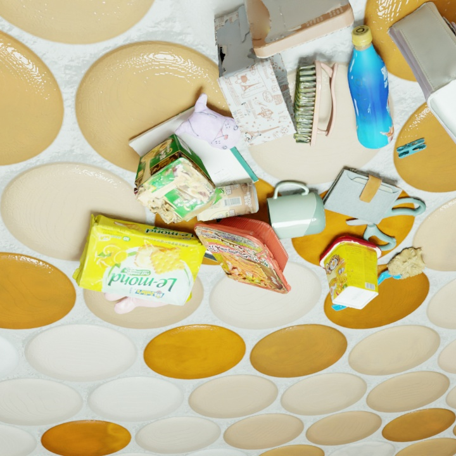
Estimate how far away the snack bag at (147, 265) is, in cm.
116.0
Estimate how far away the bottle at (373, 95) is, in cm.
95.5
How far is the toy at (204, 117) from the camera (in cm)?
97.3
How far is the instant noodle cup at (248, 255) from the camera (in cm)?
112.3
